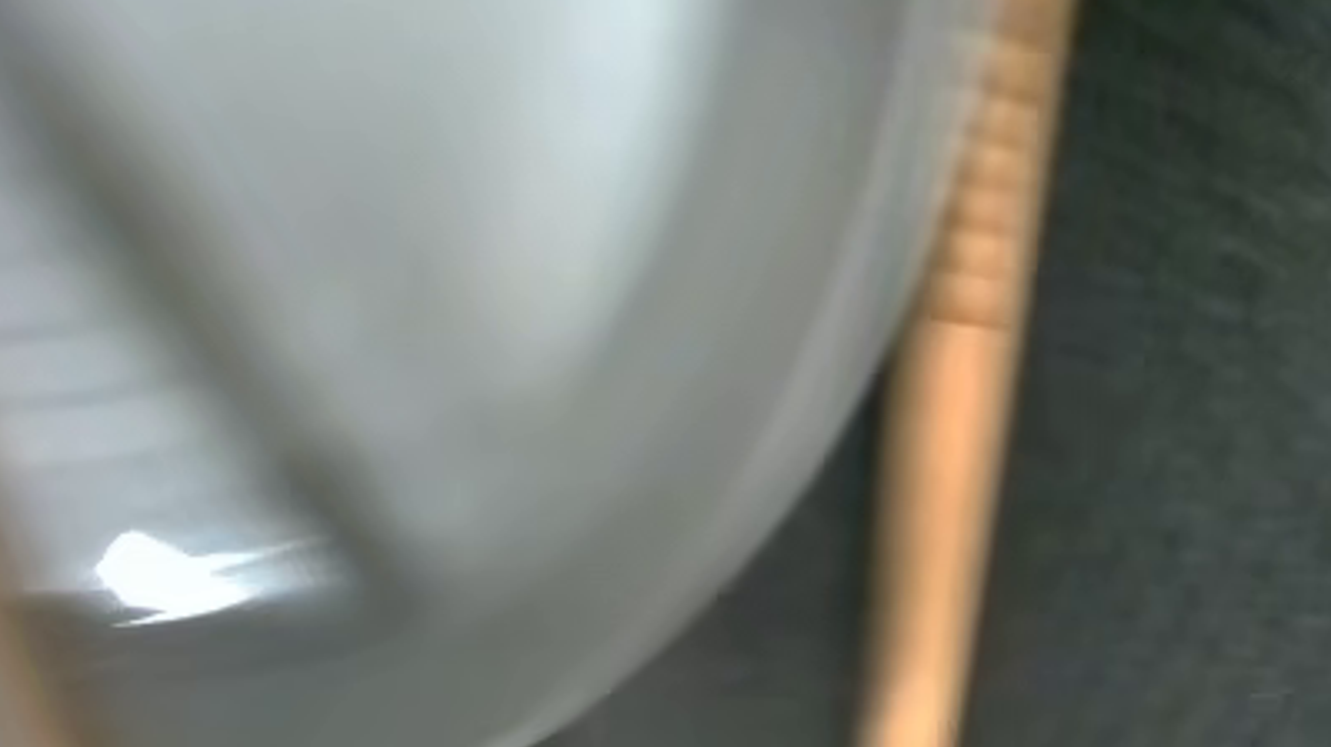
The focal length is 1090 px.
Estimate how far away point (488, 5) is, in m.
0.089
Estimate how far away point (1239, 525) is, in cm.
10.9
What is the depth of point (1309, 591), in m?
0.111
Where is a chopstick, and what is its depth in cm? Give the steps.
Location: (952, 378)
Endpoints: (886, 427), (1002, 445)
Span in pixels = sqrt((1002 - 886)^2 + (445 - 427)^2) = 117 px
Real span: about 1.1 cm
Depth = focal length * real span / span in pixels = 1090 * 1.1 / 117 = 10.2 cm
